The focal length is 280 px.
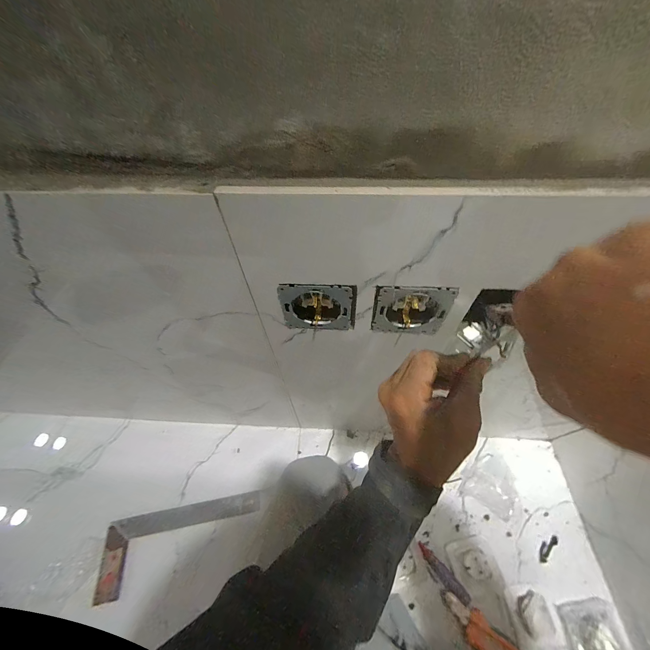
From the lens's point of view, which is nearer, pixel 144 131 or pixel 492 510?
pixel 144 131

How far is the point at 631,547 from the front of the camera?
0.498 m

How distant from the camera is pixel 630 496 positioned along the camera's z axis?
51.4 cm

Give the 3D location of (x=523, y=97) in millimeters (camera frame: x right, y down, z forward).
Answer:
(106, -122, 149)

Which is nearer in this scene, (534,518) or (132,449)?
(534,518)

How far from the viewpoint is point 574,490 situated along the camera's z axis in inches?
23.48

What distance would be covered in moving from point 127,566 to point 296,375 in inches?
19.21

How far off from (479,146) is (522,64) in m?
0.037

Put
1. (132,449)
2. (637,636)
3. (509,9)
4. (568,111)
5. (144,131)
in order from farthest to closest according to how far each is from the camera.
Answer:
(132,449) → (637,636) → (144,131) → (568,111) → (509,9)

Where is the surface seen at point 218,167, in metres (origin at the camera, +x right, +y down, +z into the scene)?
(-0.072, -0.107, 0.189)

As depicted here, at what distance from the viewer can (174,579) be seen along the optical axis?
53.4 cm

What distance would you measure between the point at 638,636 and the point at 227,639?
0.689 metres

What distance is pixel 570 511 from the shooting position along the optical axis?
22.63 inches

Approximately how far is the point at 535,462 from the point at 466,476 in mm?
172

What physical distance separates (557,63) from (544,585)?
2.510 ft

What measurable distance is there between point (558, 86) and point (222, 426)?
30.11 inches

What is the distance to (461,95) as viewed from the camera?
15.0 cm

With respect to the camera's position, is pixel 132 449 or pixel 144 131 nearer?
pixel 144 131

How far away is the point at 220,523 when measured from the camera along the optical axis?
1.913ft

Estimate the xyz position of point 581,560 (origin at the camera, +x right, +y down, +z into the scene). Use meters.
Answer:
(0.488, 0.448, 0.530)

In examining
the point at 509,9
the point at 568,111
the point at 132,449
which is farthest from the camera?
the point at 132,449

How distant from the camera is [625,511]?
51.6 cm

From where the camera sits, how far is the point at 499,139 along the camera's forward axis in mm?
165
